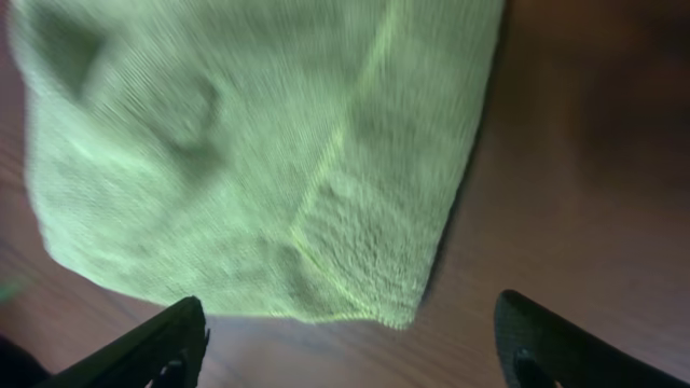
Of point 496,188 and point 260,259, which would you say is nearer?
point 496,188

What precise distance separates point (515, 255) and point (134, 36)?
0.19 meters

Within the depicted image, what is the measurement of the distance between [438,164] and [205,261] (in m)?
0.13

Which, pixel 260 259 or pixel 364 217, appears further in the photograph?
pixel 260 259

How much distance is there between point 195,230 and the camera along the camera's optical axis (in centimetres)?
18.6

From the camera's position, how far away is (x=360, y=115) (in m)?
0.14

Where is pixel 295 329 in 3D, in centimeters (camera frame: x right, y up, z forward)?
(-2.6, -7.9, 20.1)

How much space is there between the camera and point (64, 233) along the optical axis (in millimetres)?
202

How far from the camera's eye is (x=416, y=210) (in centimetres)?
14.8

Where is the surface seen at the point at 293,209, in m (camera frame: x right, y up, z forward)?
(-0.022, -0.008, 0.162)

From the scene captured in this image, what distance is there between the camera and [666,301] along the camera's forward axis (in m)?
0.14

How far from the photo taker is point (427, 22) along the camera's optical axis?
122 millimetres

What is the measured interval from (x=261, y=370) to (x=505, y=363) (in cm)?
17.9

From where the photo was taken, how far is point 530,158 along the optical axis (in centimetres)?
13.3

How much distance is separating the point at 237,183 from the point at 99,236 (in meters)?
0.10

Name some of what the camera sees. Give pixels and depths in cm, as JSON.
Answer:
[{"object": "cloth", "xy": [259, 151], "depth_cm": 15.9}]

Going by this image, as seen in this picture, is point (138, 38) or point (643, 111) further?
point (138, 38)

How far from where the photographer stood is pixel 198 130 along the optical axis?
16.1cm
